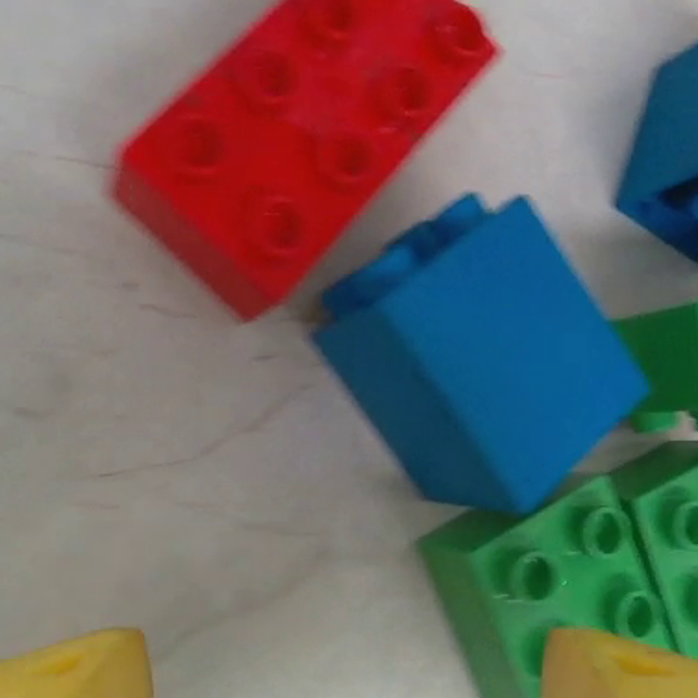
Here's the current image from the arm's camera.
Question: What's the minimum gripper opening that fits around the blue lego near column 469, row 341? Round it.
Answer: 4 centimetres

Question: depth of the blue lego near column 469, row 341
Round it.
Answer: 11 centimetres

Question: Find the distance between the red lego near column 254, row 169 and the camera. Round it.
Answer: 11 centimetres

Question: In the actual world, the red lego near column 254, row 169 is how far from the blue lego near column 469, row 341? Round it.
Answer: 4 centimetres

